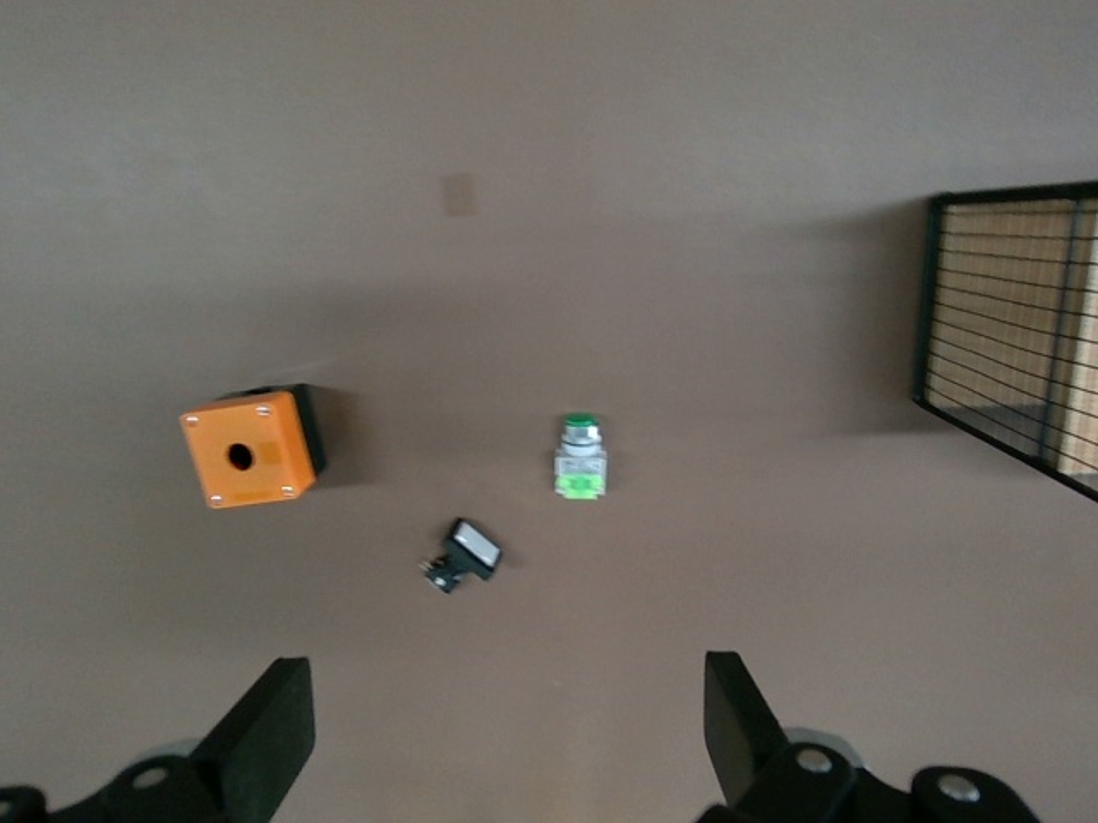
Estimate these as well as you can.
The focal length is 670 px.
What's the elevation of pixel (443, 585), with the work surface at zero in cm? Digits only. 1.6
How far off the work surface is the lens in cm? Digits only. 51.9
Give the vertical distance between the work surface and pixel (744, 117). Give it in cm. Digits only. 0.0
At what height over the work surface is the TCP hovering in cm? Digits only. 38.0
